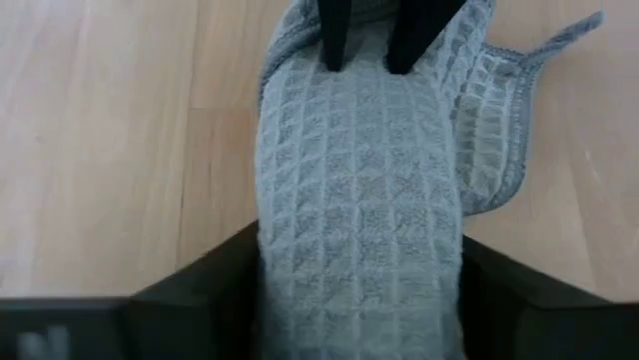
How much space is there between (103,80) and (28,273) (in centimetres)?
6.4

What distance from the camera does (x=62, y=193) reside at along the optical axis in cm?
10.1

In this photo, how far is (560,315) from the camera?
0.053 metres

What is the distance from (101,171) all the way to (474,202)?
119 mm

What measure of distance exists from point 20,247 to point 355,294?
0.103m

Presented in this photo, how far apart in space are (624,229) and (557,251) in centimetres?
2.3

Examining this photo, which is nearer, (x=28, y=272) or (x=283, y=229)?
(x=283, y=229)

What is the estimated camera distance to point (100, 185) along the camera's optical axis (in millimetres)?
101

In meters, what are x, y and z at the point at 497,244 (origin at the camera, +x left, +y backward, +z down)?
(-0.057, -0.102, 0.020)

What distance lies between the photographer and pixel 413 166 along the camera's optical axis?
0.237 ft

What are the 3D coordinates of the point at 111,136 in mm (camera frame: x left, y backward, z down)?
(67, -104, -14)

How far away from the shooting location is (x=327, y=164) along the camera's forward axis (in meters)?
0.072

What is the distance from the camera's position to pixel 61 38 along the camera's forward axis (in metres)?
0.111

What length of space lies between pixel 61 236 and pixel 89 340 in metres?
0.080

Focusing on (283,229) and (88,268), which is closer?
(283,229)

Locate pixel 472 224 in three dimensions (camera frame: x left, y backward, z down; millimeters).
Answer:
(-49, -103, 14)

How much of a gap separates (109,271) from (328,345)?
0.073m

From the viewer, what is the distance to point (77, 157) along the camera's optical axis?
0.337 ft

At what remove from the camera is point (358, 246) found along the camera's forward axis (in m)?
0.066

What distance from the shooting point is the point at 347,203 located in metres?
0.068
